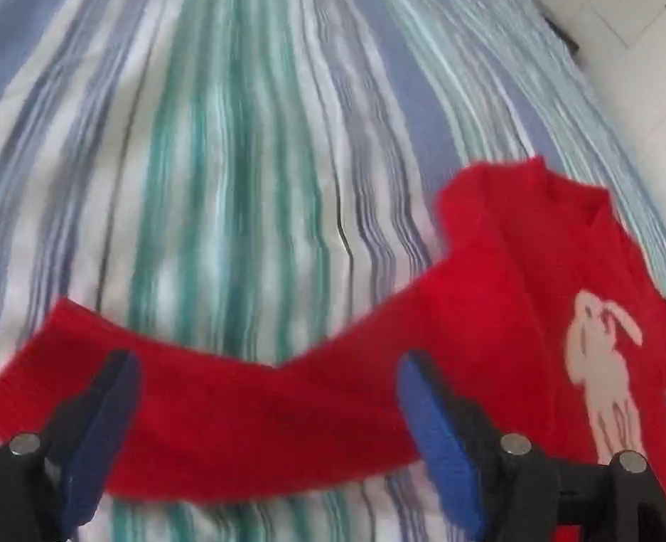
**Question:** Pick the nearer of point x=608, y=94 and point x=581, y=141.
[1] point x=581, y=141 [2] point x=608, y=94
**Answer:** 1

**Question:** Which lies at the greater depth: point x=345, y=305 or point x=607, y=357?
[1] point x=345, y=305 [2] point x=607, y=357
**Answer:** 2

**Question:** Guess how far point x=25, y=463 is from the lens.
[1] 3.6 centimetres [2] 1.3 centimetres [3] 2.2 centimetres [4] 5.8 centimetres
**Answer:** 4

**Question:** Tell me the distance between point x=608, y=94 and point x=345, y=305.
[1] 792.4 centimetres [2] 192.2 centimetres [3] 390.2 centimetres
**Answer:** 2

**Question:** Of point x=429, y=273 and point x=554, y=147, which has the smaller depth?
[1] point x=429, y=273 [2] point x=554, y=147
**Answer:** 1

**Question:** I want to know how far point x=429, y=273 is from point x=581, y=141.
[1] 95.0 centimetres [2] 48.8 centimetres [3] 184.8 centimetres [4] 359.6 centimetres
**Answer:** 2

